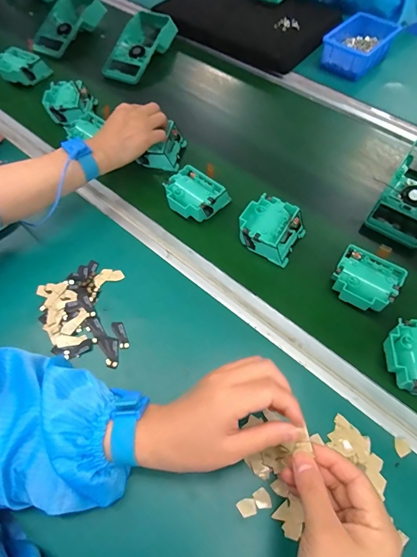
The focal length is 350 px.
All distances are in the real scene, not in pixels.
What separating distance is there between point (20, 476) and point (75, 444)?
63mm

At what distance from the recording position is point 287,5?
778 millimetres

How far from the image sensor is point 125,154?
0.490 metres

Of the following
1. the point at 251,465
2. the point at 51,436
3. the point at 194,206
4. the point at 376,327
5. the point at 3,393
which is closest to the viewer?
the point at 51,436

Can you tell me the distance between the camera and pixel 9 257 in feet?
1.631

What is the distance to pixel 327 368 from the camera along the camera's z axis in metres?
0.396

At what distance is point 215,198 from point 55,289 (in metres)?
0.244

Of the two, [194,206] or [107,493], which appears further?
[194,206]

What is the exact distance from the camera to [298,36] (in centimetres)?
71.9

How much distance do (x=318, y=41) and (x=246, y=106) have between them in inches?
8.75

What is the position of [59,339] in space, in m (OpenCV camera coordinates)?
(-0.178, 0.073, 0.415)

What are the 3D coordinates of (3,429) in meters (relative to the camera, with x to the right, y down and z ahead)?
(-0.176, 0.130, 0.299)

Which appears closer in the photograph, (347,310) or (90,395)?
(90,395)

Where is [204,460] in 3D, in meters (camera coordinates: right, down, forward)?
(-0.003, 0.146, 0.280)

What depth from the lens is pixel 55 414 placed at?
0.292 m

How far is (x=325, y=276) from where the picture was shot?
461 millimetres

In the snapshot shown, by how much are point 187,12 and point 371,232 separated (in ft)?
2.261

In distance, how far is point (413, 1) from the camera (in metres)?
0.826

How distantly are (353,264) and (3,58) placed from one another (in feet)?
2.492

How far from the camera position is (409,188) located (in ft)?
1.661

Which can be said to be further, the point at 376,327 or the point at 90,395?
the point at 376,327

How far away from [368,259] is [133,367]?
314mm

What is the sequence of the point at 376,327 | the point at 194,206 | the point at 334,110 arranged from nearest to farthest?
the point at 376,327, the point at 194,206, the point at 334,110
